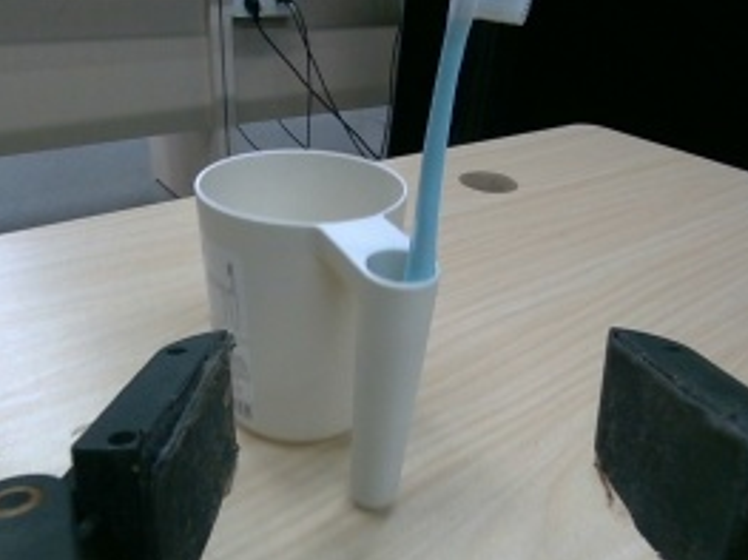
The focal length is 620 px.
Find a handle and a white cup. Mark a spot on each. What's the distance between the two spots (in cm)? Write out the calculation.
Handle: at (362, 243), depth ≈ 18.1 cm
White cup: at (325, 316), depth ≈ 20.8 cm
Offset across the image ≈ 2.5 cm
Depth offset = 20.8 - 18.1 = 2.7 cm
Straight-line distance = √(offset across the image² + depth offset²) = √(2.5² + 2.7²) = 3.7 cm
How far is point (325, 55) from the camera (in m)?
1.64
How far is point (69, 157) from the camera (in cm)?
225.4
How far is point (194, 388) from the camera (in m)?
0.08
